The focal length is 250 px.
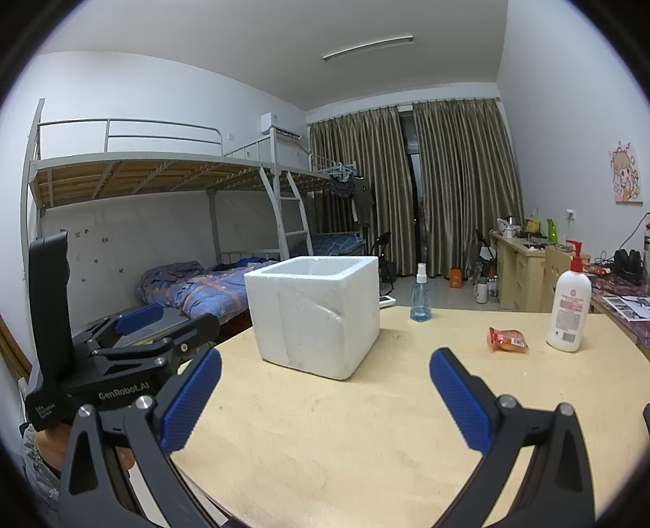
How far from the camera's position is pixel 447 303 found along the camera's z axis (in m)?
2.460

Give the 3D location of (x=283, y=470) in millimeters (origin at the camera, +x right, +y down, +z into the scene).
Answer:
(-43, 199, 197)

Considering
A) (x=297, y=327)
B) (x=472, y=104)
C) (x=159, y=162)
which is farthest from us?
(x=472, y=104)

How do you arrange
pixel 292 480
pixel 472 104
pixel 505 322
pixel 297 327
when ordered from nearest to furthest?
pixel 292 480 → pixel 297 327 → pixel 505 322 → pixel 472 104

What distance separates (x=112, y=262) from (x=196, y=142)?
1.532m

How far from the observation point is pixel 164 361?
0.105 m

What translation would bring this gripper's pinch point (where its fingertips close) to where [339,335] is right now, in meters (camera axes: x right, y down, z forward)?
(0.019, 0.043, 0.201)

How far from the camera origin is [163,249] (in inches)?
78.78

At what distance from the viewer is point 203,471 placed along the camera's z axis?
18.4cm

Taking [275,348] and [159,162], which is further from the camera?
[159,162]

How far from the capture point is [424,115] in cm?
293.2

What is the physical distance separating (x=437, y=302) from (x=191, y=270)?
249.9 centimetres

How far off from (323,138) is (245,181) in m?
2.177

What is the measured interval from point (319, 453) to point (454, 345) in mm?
309

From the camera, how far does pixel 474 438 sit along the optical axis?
0.062m

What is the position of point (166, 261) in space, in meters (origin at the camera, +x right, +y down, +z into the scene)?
(-1.515, -0.149, 2.033)

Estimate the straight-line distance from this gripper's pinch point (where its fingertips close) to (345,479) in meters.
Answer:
0.169

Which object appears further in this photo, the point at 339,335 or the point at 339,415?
the point at 339,335

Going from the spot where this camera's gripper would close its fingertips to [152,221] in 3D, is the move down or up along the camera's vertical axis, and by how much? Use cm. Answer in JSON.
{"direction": "up", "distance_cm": 55.4}

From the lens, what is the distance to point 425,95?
2.847 meters

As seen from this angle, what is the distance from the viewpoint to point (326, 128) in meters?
3.748

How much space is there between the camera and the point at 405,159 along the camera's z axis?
329.6cm

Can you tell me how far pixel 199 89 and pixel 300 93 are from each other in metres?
1.722

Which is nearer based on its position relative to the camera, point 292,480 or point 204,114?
point 292,480

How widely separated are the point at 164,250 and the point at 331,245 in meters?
2.185

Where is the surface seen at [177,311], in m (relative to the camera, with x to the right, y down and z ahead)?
(-1.011, 0.238, 1.487)

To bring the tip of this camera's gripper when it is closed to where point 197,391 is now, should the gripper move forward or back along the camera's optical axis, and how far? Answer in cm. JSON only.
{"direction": "back", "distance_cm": 4.5}
